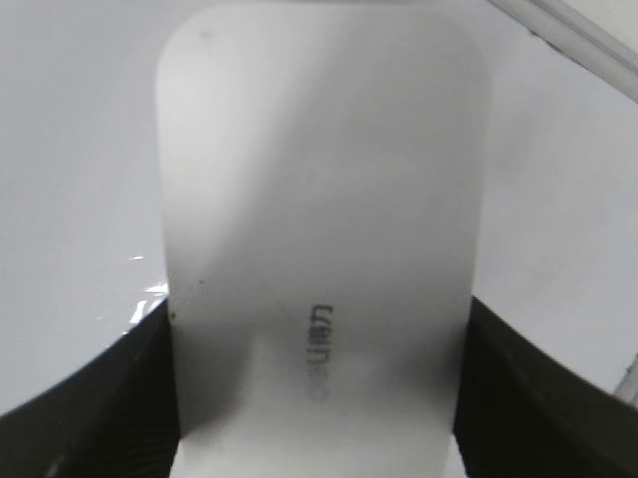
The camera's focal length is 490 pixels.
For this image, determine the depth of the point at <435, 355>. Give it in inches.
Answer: The point at <435, 355> has a depth from the camera of 4.0 inches.
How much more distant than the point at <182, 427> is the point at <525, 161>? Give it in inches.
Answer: Seen from the camera, the point at <525, 161> lies further off than the point at <182, 427> by about 5.3 inches.
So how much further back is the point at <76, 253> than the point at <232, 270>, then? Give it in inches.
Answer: The extra depth of the point at <76, 253> over the point at <232, 270> is 5.2 inches.
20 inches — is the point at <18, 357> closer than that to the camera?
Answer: Yes.
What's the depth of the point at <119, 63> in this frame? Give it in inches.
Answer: The depth at the point at <119, 63> is 8.5 inches.
